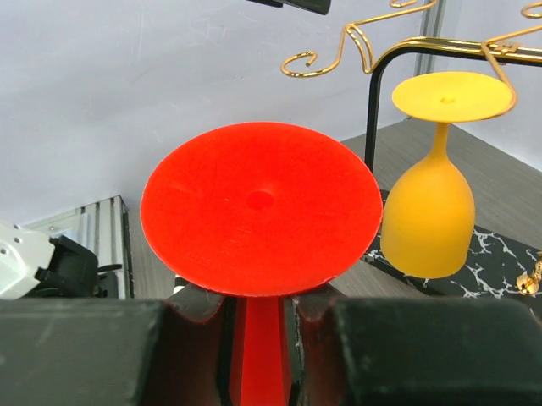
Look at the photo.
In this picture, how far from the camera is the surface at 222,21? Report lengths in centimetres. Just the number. 56.2
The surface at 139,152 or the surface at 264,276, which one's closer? surface at 264,276
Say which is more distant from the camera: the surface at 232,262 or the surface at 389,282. surface at 389,282
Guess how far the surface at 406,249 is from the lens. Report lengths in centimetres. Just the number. 30.4
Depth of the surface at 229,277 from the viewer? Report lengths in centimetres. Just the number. 8.6
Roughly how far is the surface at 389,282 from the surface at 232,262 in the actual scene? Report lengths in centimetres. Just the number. 41.3
